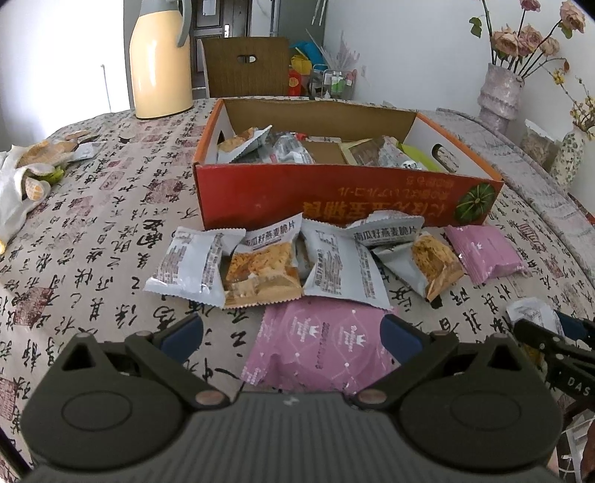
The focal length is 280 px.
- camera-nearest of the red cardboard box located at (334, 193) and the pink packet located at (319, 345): the pink packet
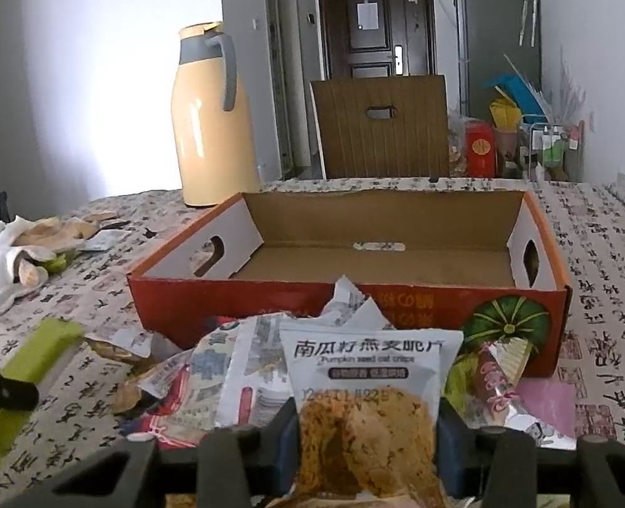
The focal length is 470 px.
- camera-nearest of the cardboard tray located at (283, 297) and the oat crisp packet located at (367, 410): the oat crisp packet
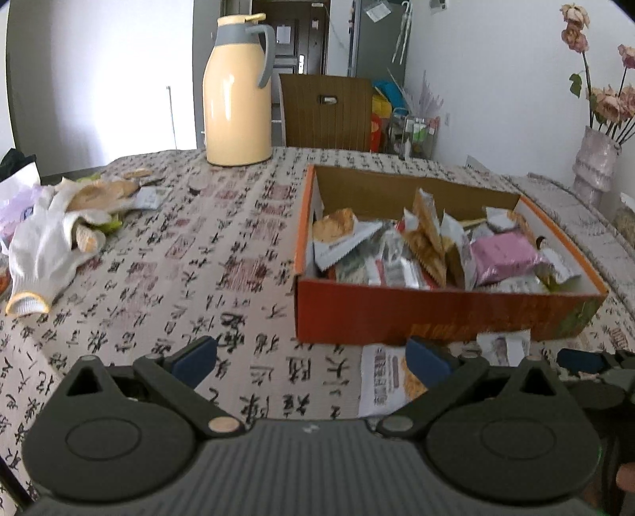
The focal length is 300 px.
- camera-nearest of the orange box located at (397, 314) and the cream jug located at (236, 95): the orange box
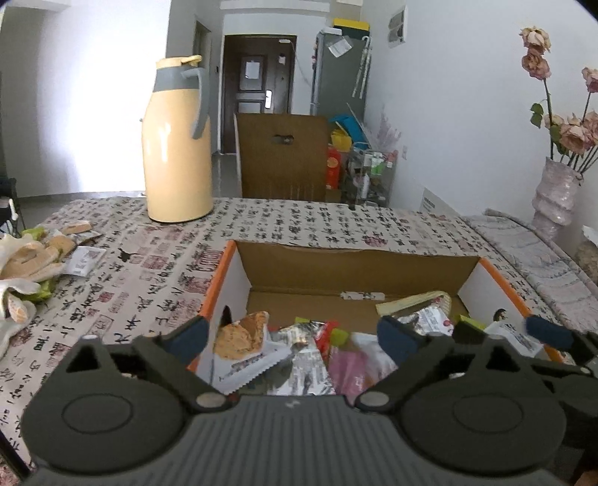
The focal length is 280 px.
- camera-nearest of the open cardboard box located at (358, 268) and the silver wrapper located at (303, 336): the silver wrapper
